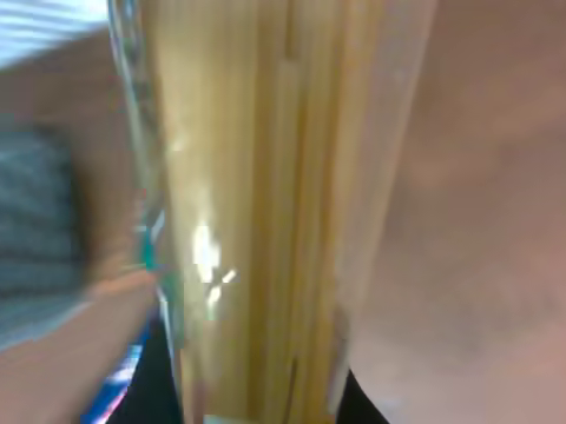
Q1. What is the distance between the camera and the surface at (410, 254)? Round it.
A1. 42 centimetres from the camera.

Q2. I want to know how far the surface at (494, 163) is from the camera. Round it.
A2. Estimated at 43 centimetres.

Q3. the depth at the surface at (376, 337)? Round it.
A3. 41 centimetres.

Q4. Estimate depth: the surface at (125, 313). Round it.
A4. The surface at (125, 313) sits about 43 centimetres away.

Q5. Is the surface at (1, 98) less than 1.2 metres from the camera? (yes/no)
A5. yes

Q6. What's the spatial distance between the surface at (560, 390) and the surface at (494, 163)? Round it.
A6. Best guess: 23 centimetres.

